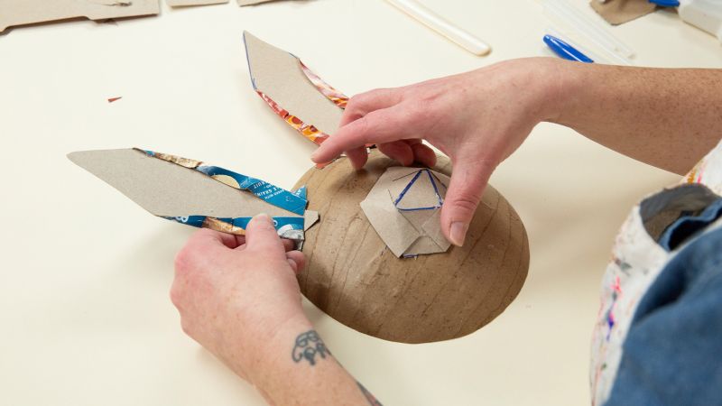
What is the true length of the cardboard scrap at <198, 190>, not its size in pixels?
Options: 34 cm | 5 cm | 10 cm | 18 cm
18 cm
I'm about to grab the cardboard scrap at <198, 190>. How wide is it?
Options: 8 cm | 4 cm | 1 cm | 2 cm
4 cm
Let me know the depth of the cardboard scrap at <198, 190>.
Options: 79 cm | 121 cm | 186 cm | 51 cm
51 cm
